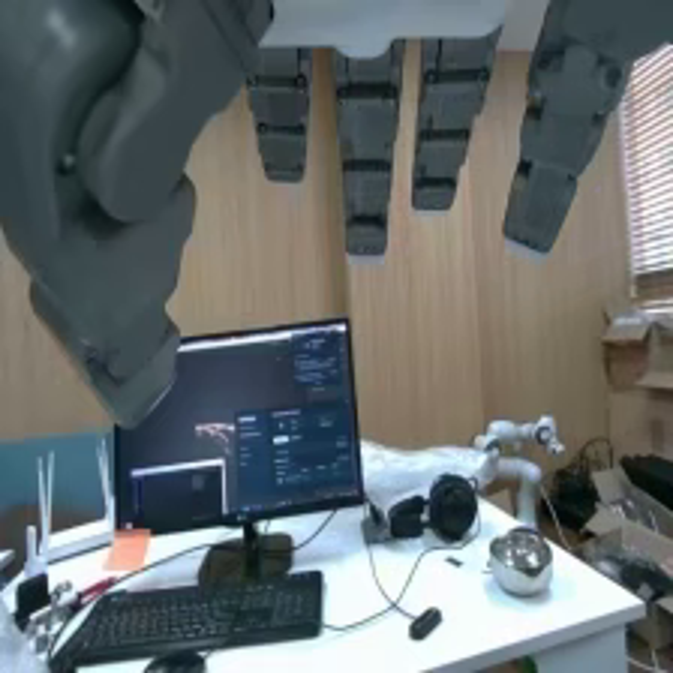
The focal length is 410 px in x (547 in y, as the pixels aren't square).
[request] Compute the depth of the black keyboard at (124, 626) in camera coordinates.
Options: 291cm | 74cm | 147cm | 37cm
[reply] 74cm
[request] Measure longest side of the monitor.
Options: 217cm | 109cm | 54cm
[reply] 54cm
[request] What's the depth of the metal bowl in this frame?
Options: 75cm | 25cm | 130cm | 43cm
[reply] 75cm
